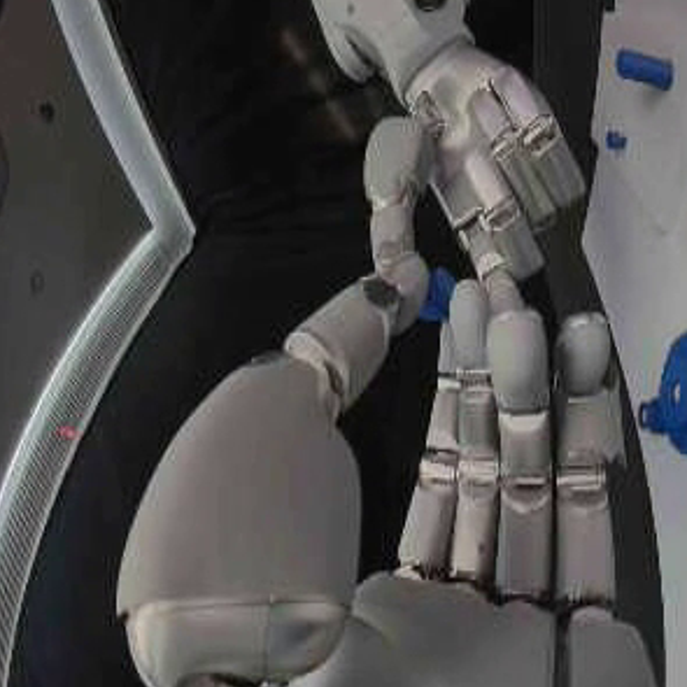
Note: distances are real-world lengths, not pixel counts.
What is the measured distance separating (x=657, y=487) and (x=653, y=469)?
0.53 inches

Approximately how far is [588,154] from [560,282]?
0.715 ft

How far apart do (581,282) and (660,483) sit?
27.9cm

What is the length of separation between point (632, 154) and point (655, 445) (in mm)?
186

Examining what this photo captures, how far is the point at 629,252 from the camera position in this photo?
0.20 m

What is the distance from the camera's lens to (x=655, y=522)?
0.452 feet

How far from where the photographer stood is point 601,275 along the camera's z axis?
26.7 cm

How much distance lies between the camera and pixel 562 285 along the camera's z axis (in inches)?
17.48

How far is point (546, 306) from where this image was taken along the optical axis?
21.42 inches

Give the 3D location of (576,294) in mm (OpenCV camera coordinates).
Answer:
(334, -67, 375)

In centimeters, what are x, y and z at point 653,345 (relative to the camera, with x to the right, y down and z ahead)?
(23.6, -0.7, 16.6)

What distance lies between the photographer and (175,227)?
1.49 m

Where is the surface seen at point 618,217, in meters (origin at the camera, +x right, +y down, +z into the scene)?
(0.254, -0.106, 0.218)

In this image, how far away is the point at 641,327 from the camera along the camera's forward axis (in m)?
0.18

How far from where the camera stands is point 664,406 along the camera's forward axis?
12.5 centimetres

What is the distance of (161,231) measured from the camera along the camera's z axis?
1.42 m

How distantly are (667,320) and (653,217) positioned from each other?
6.1 cm

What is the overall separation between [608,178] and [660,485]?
238 mm
